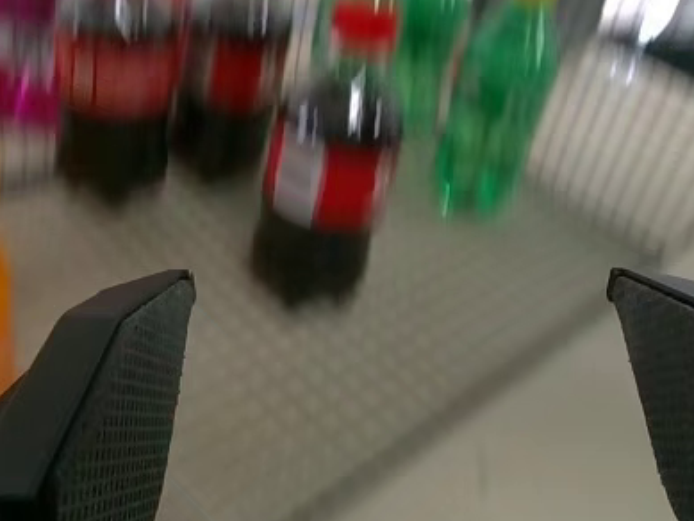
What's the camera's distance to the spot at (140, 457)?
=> 8.0 cm
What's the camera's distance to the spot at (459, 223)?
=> 47.2 cm
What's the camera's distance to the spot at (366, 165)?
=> 31.6 cm
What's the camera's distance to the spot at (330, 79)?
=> 31.1 cm
